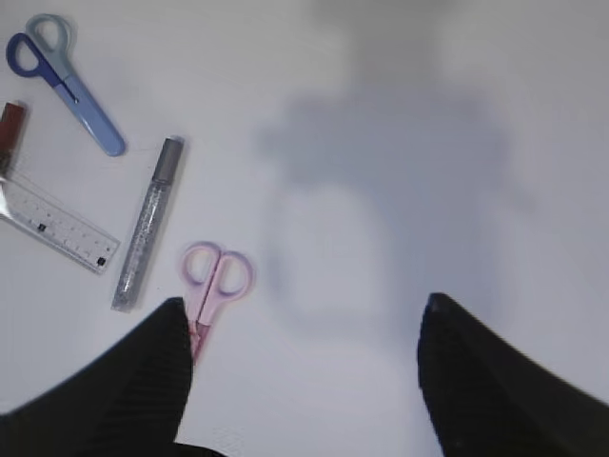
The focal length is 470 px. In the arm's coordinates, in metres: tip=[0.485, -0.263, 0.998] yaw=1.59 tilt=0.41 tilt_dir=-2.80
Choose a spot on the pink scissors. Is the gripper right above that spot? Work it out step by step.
Pink scissors: at (206, 295)
Where the gripper would land: (336, 235)
Error right in the picture ≈ -0.094 m
Error up in the picture ≈ -0.043 m
Picture right, in the arm's axes = (cos(yaw), sin(yaw)) = (cos(1.59), sin(1.59)) = (-0.019, 1.000)
Picture up, in the arm's axes = (-sin(yaw), cos(yaw)) = (-1.000, -0.019)
Move = error right × picture right + error up × picture up = -0.094 × (-0.019, 1.000) + (-0.043) × (-1.000, -0.019) = (0.045, -0.093) m
Goal = tip + move = (0.485, -0.263) + (0.045, -0.093) = (0.530, -0.356) m
Distance to move = √(0.045² + (-0.093)²) = 0.103 m
Lined up (within 0.02 m)? 0.103 ≥ 0.02, so no
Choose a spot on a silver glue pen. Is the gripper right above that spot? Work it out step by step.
Silver glue pen: at (157, 195)
Where the gripper would land: (336, 235)
Error right in the picture ≈ -0.127 m
Error up in the picture ≈ 0.028 m
Picture right, in the arm's axes = (cos(yaw), sin(yaw)) = (cos(1.59), sin(1.59)) = (-0.019, 1.000)
Picture up, in the arm's axes = (-sin(yaw), cos(yaw)) = (-1.000, -0.019)
Move = error right × picture right + error up × picture up = -0.127 × (-0.019, 1.000) + 0.028 × (-1.000, -0.019) = (-0.026, -0.128) m
Goal = tip + move = (0.485, -0.263) + (-0.026, -0.128) = (0.459, -0.391) m
Distance to move = √((-0.026)² + (-0.128)²) = 0.131 m
Lined up (within 0.02 m)? 0.131 ≥ 0.02, so no
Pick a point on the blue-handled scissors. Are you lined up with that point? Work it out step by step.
Blue-handled scissors: at (53, 67)
Where the gripper would land: (336, 235)
Error right in the picture ≈ -0.210 m
Error up in the picture ≈ 0.124 m
Picture right, in the arm's axes = (cos(yaw), sin(yaw)) = (cos(1.59), sin(1.59)) = (-0.019, 1.000)
Picture up, in the arm's axes = (-sin(yaw), cos(yaw)) = (-1.000, -0.019)
Move = error right × picture right + error up × picture up = -0.210 × (-0.019, 1.000) + 0.124 × (-1.000, -0.019) = (-0.120, -0.212) m
Goal = tip + move = (0.485, -0.263) + (-0.120, -0.212) = (0.365, -0.475) m
Distance to move = √((-0.120)² + (-0.212)²) = 0.244 m
Lined up (within 0.02 m)? 0.244 ≥ 0.02, so no
